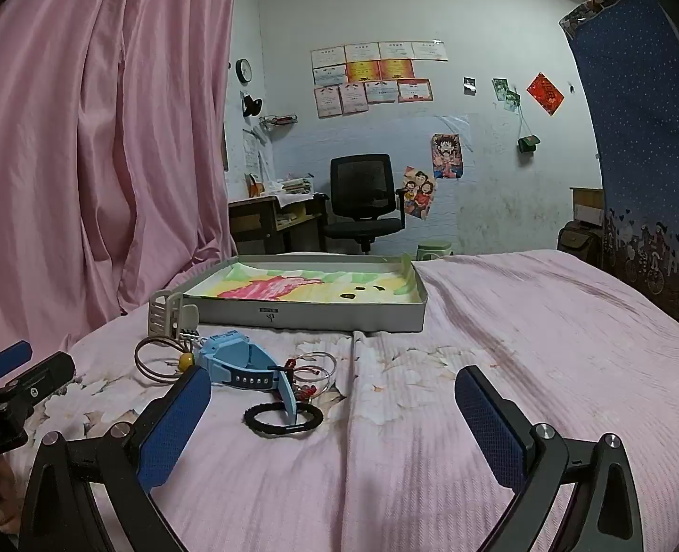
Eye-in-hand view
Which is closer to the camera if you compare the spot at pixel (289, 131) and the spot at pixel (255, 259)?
Of the spot at pixel (289, 131) and the spot at pixel (255, 259), the camera is closer to the spot at pixel (255, 259).
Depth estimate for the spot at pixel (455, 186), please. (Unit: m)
In camera coordinates, the spot at pixel (455, 186) has a depth of 2.12 meters.
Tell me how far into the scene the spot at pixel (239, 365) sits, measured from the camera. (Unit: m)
The camera sees the spot at pixel (239, 365) at a depth of 0.25 meters.
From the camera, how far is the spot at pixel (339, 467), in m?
The spot at pixel (339, 467) lies at roughly 0.14 meters from the camera.
